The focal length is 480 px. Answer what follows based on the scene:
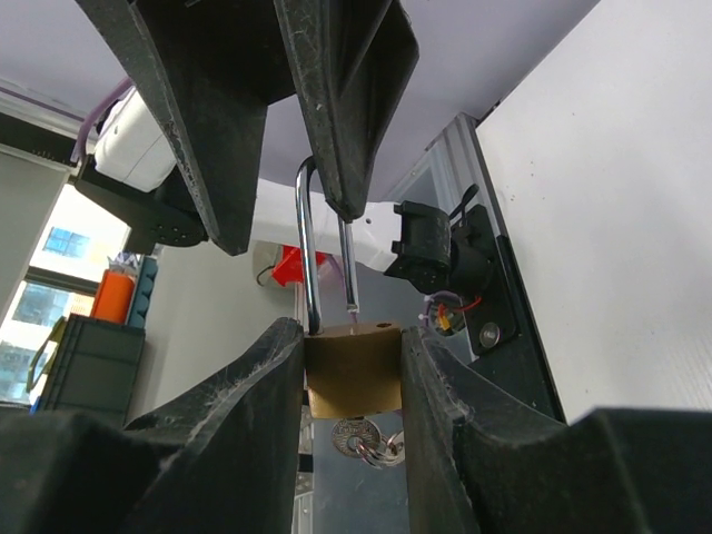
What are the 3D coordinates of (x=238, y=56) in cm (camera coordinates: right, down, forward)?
(-4.5, -8.0, 18.2)

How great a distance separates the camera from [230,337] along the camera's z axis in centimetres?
262.4

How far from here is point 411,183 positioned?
2.711ft

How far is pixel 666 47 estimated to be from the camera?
468 mm

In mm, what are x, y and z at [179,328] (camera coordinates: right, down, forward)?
(-917, 322, 2508)

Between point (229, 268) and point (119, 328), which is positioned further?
point (229, 268)

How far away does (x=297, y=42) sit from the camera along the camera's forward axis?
12.8 centimetres

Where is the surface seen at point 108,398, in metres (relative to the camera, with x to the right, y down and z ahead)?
(-1.069, 0.570, 2.077)

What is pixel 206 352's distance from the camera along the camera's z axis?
2.50 metres

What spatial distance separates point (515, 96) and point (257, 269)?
2.40 meters

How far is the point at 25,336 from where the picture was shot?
7.786 ft

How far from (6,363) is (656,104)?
272.5cm

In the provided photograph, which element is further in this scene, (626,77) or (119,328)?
(119,328)

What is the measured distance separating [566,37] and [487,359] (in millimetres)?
419

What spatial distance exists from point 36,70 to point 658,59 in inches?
30.10

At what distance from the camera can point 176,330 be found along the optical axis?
249.3cm

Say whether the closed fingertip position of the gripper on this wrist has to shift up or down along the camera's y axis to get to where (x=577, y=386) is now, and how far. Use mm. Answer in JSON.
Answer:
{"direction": "down", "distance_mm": 97}

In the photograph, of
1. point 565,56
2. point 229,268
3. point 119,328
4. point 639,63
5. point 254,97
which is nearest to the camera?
point 254,97

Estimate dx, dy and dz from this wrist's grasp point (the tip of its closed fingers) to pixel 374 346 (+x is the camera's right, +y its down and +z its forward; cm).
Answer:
(0.6, 0.6, -0.5)

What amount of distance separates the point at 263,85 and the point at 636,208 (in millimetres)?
399

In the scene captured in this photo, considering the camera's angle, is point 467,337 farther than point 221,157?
Yes

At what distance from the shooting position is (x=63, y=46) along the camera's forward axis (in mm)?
626

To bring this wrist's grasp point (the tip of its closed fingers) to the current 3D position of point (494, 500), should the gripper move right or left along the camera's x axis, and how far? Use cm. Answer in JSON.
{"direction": "right", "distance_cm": 1.6}

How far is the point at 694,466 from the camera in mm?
31

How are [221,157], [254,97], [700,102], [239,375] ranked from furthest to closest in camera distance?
[700,102]
[254,97]
[221,157]
[239,375]

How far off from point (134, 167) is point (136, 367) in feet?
6.76

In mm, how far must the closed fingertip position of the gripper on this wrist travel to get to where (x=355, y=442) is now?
43
